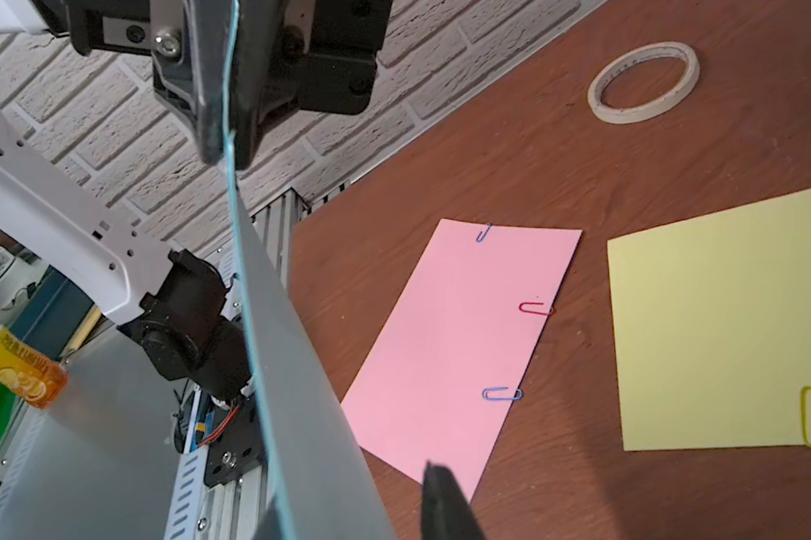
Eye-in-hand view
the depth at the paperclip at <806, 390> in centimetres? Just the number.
26.8

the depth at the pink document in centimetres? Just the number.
42.9

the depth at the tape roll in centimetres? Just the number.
47.4

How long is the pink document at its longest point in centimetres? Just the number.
20.4

